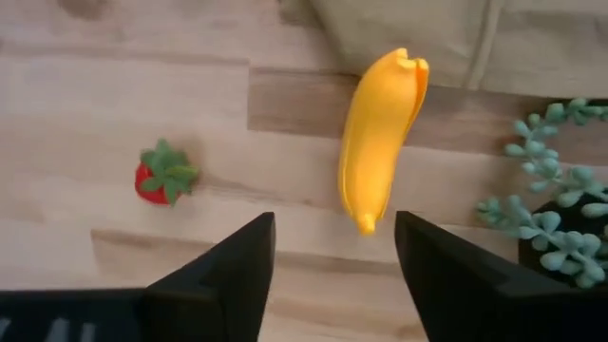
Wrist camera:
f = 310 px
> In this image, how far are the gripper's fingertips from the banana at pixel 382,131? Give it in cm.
6.8
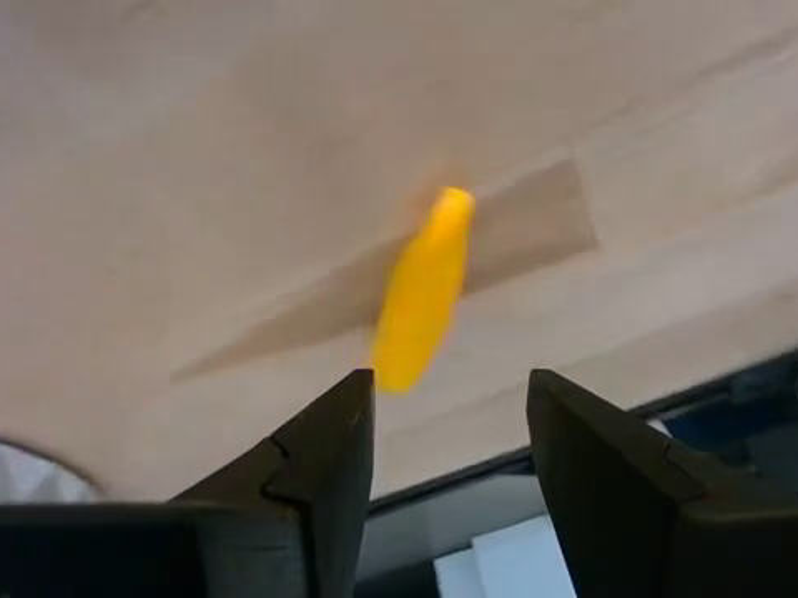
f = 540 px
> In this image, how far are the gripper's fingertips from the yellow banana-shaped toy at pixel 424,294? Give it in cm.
2.7
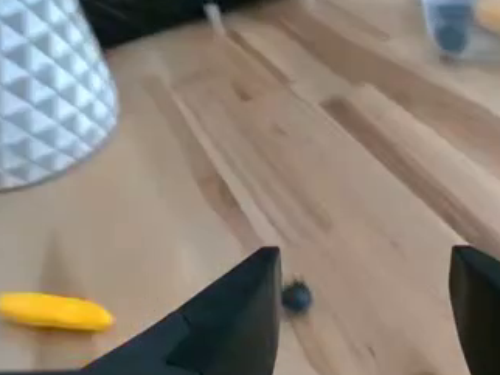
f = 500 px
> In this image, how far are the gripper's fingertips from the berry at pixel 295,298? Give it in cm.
12.8
